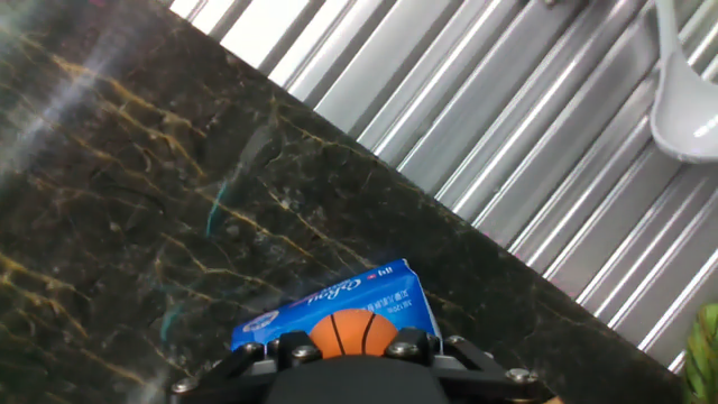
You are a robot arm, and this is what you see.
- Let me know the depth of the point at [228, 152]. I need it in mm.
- 370 millimeters.
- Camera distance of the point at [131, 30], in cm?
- The camera is 34.9 centimeters from the point at [131, 30].
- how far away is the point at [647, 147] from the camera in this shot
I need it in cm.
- It's roughly 42.4 centimeters from the lens.
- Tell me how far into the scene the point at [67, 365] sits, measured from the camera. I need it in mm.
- Depth: 375 millimeters.
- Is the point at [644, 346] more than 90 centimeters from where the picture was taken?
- no
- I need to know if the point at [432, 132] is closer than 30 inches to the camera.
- yes
